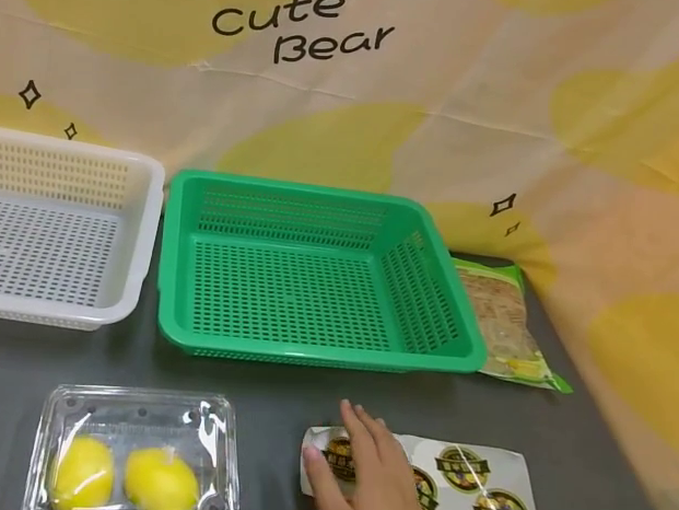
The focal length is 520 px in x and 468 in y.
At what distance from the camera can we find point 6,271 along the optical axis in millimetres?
552

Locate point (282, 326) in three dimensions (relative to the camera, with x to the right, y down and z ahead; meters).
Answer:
(-0.072, 0.099, 0.663)

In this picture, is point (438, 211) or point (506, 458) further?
point (438, 211)

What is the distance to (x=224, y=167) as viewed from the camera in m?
0.645

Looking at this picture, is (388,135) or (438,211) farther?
(438,211)

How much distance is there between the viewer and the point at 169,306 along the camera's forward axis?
496 millimetres

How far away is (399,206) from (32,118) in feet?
1.639

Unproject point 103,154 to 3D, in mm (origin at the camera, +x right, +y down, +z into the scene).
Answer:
(-299, -141, 610)

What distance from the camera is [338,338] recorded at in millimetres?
685

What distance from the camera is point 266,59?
53.2cm

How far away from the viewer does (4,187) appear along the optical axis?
614 mm

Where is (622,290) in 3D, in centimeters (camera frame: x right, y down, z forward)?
(36.6, 4.7, 82.2)

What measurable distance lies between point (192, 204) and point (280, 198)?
0.119 metres

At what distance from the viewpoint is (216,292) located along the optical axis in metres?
0.655

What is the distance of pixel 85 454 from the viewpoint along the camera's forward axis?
1.426 feet

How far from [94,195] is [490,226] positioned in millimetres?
568

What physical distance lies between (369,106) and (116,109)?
0.988 ft

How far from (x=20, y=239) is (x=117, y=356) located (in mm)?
214

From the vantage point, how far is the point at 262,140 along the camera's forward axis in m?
0.628

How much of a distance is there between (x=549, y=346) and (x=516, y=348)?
10.8cm
